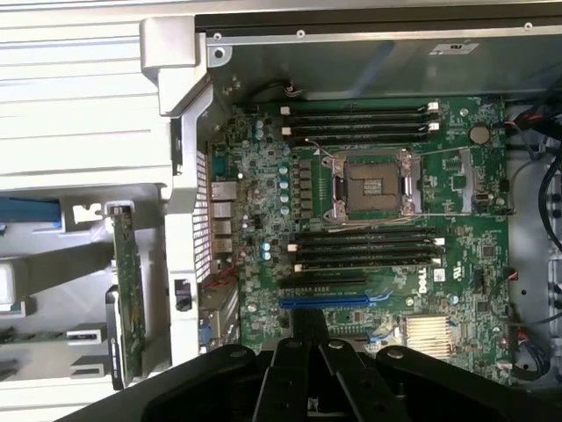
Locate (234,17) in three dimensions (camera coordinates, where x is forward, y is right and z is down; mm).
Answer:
(207, -28, -119)

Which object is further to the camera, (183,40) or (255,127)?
(255,127)

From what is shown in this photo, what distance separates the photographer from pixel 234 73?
0.872 feet

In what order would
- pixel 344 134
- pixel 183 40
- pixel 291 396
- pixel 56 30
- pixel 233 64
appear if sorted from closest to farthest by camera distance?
pixel 291 396 → pixel 183 40 → pixel 233 64 → pixel 344 134 → pixel 56 30

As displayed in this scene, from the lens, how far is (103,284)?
375 millimetres

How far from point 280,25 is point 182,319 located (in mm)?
187

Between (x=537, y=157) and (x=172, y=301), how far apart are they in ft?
1.277

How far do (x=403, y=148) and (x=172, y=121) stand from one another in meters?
0.235

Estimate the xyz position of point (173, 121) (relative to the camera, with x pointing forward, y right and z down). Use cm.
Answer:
(22.2, -6.9, -6.0)

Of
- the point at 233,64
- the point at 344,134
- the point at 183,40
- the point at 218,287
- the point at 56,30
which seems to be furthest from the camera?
the point at 56,30

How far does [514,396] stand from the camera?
0.266ft

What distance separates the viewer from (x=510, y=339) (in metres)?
0.359

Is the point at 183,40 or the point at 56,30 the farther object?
the point at 56,30

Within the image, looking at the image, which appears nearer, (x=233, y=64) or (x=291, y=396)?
(x=291, y=396)

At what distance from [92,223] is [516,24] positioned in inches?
15.98

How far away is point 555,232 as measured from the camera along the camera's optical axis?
1.181 feet

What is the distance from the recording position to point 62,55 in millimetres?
377

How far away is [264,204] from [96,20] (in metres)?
0.276

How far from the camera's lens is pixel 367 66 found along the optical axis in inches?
10.81

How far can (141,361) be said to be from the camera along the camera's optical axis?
340 mm

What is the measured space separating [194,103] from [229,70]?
52mm

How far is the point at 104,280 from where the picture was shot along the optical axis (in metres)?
0.375

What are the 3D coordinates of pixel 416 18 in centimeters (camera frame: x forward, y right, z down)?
(20.6, 8.2, -11.8)
